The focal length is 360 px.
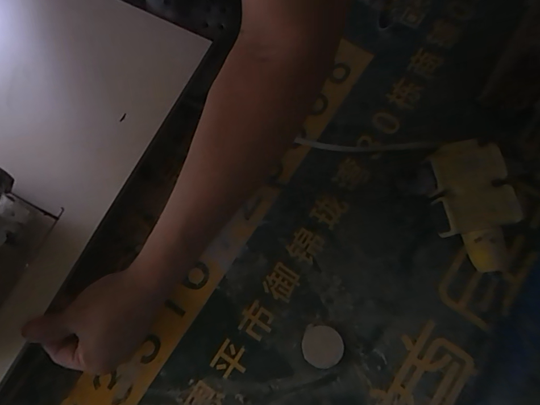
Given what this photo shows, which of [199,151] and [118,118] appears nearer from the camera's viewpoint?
[199,151]

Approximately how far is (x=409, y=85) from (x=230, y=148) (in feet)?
0.829

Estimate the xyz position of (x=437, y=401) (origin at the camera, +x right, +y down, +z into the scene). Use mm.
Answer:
(164, 195, 351)

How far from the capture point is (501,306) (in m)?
0.364

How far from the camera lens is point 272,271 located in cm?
38.6

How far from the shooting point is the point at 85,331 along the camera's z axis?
0.988ft

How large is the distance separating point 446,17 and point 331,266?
33.8cm

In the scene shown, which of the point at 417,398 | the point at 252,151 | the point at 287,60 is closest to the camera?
the point at 287,60

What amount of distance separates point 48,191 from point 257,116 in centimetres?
23.5

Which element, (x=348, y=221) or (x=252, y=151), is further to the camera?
(x=348, y=221)

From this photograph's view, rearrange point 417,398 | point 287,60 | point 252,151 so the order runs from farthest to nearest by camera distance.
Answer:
point 417,398 → point 252,151 → point 287,60

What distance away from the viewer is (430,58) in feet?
1.365

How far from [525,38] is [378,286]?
299 mm

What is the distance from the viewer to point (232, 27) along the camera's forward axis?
0.406m

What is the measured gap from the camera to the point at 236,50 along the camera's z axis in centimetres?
27.9

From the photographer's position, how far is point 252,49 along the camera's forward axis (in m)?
0.264

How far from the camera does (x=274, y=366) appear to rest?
0.365 metres

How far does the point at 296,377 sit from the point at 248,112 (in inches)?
10.45

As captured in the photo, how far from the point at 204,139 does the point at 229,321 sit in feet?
0.637

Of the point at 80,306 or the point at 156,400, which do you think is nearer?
the point at 80,306

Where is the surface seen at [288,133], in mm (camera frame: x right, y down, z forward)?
(16, -58, 302)

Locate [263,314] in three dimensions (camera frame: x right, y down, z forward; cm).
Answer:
(-0.7, 11.7, 37.5)

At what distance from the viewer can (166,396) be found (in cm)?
36.3
